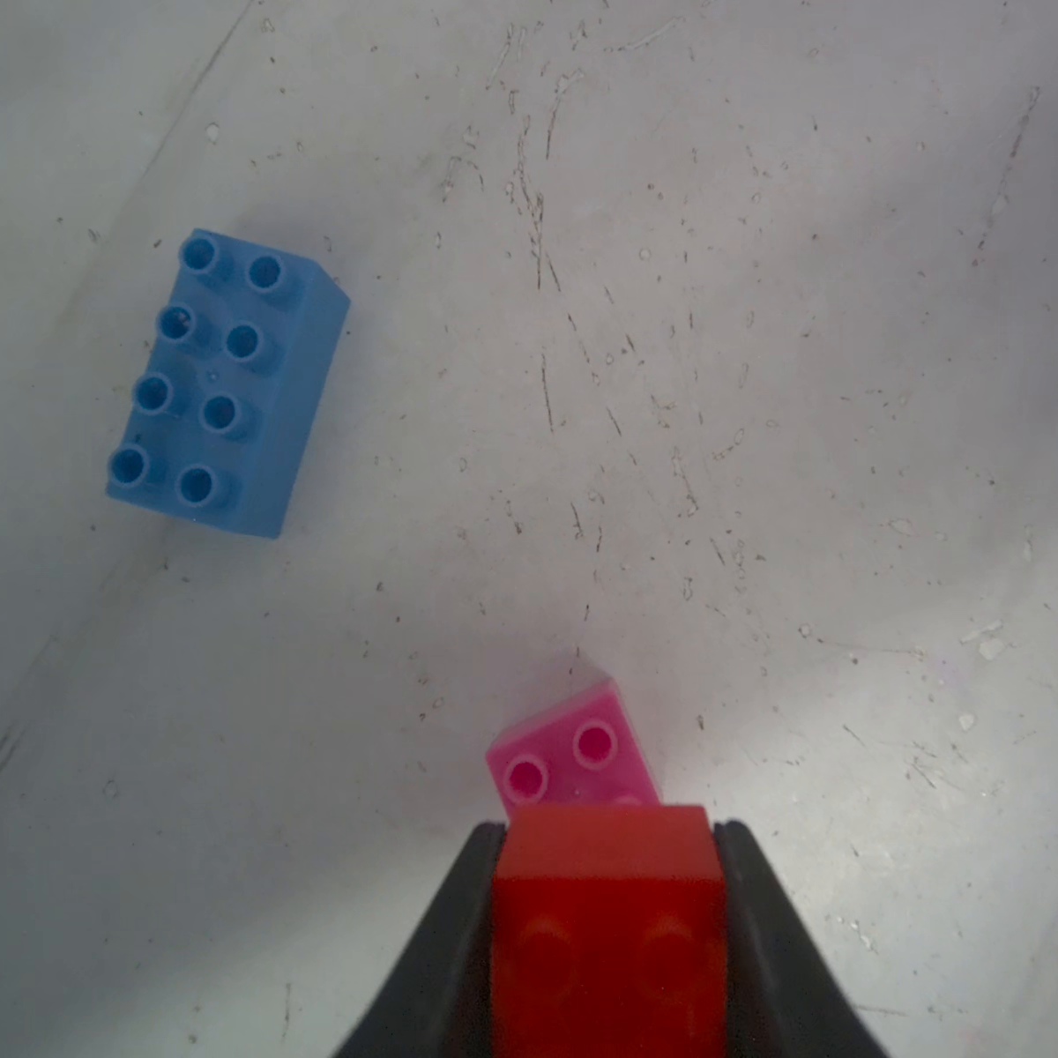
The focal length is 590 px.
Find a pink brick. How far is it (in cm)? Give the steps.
Position in the image: (566, 758)
Edge pixels: (499, 794), (636, 740)
Apparent size = √((636 − 499)² + (794 − 740)²) = 147 px
Physical size ≈ 3.2 cm
Distance = focal length × physical size ÷ apparent size = 590 × 3.2 ÷ 147 = 12.8 cm
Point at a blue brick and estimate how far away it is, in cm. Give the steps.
Position in the image: (207, 457)
Edge pixels: (187, 519), (270, 249)
Apparent size = √((270 − 187)² + (519 − 249)²) = 282 px
Physical size ≈ 6.1 cm
Distance = focal length × physical size ÷ apparent size = 590 × 6.1 ÷ 282 = 12.8 cm
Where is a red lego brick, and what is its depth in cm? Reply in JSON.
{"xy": [607, 883], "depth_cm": 8.1}
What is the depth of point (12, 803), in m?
0.15
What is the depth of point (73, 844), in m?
0.14
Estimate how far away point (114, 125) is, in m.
0.16
